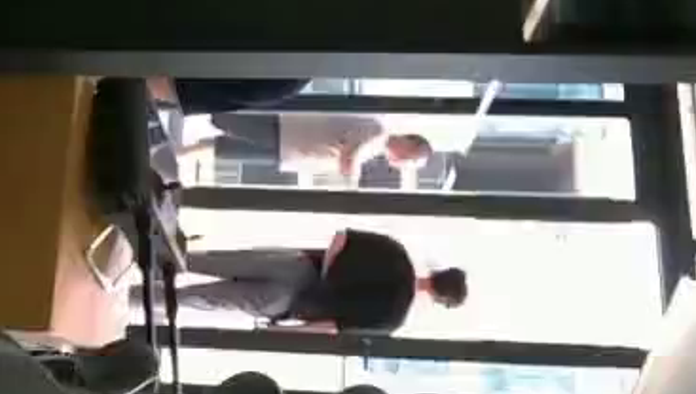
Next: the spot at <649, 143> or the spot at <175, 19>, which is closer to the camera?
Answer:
the spot at <175, 19>
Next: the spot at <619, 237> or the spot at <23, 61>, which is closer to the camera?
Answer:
the spot at <23, 61>
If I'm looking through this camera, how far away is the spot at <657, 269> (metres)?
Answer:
3.14 metres
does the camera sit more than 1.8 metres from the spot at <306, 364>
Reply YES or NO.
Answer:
YES
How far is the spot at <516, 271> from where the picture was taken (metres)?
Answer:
3.22 metres
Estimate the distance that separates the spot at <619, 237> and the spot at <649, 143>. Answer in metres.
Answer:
0.40 metres
